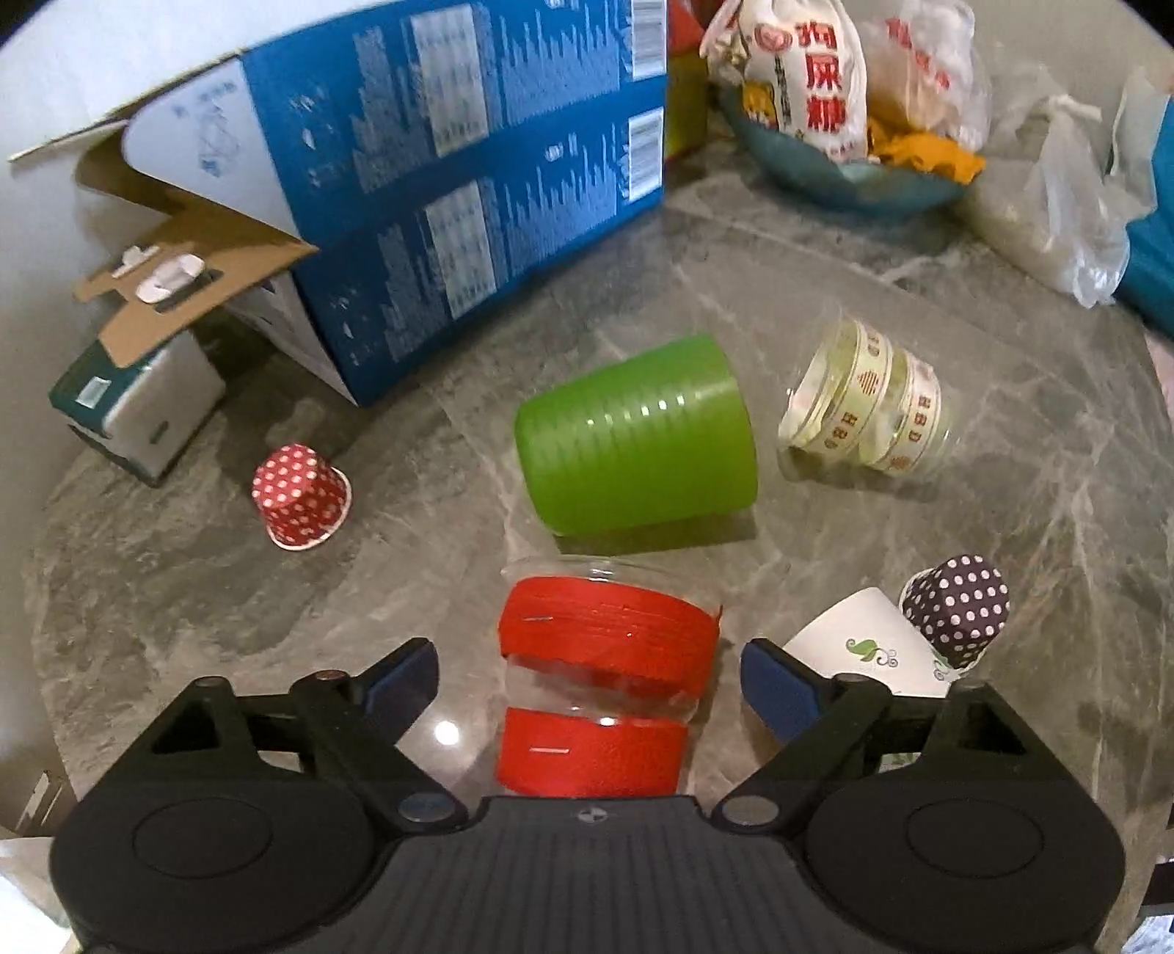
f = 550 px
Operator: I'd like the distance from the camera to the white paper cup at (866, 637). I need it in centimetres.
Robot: about 14.8 centimetres
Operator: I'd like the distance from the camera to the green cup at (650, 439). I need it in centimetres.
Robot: about 18.5 centimetres
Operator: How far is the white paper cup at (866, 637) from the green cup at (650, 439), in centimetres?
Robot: about 9.7 centimetres
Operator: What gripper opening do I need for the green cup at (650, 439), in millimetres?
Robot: about 81 millimetres
